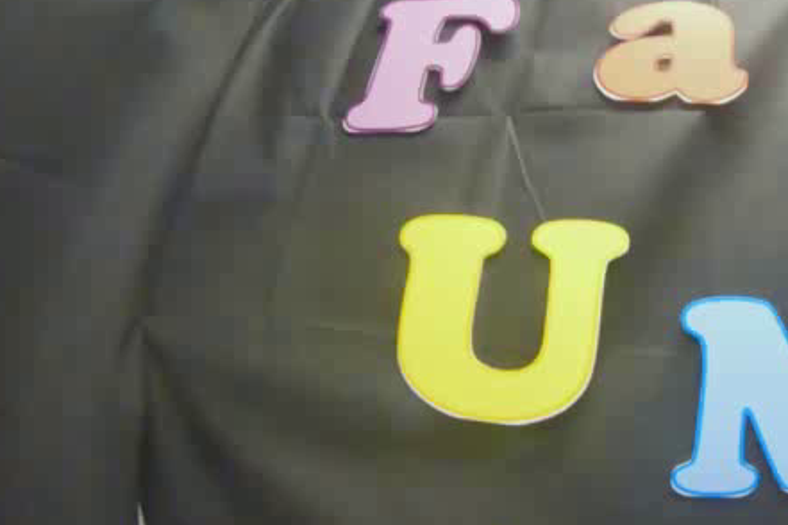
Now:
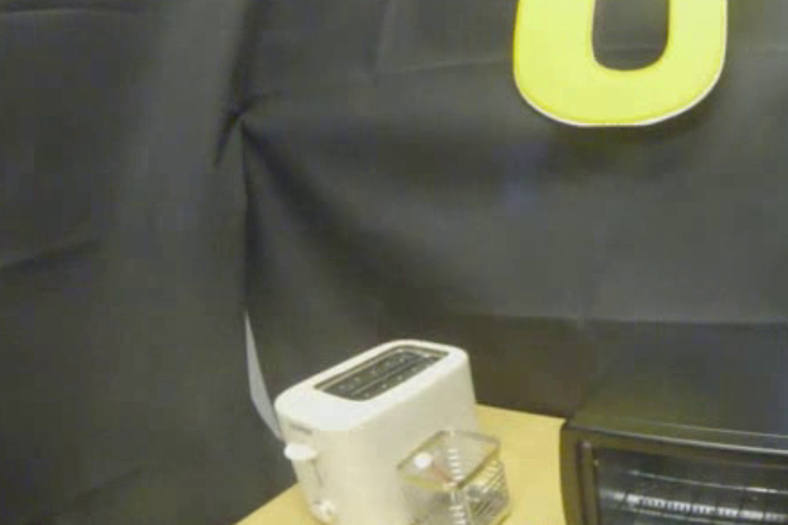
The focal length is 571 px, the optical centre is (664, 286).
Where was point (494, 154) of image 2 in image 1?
[377, 421]
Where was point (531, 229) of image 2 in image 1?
[407, 499]
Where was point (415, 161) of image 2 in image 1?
[303, 413]
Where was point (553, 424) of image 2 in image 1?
out of view
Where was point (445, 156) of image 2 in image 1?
[331, 415]
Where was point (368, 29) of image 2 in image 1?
[271, 267]
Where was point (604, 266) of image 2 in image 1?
out of view
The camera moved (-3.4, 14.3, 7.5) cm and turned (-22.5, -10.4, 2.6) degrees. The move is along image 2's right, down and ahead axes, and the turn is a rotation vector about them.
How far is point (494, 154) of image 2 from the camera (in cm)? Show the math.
In image 1: (377, 421)
Lens distortion: too large to triangulate
Depth by eye ~ 77.6 cm
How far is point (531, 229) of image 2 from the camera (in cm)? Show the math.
In image 1: (407, 499)
Lens distortion: too large to triangulate
Depth by eye ~ 79.2 cm
